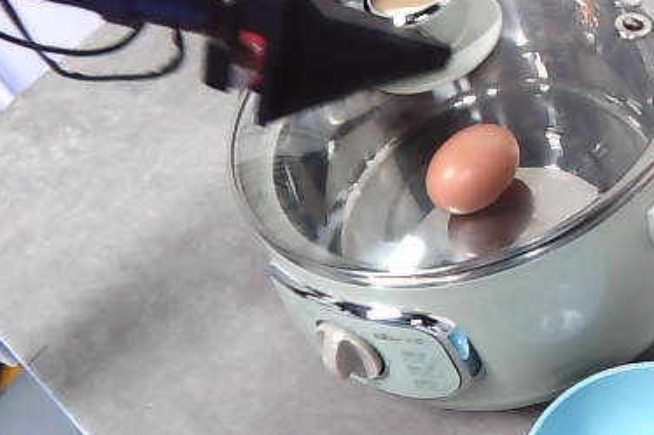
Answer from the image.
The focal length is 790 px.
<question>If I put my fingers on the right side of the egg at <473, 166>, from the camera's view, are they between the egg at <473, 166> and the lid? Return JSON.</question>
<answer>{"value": "yes"}</answer>
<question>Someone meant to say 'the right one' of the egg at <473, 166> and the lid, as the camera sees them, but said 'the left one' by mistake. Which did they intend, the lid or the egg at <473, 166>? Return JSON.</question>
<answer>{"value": "the lid"}</answer>
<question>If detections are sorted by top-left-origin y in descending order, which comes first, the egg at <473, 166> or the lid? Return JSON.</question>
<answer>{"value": "the egg"}</answer>
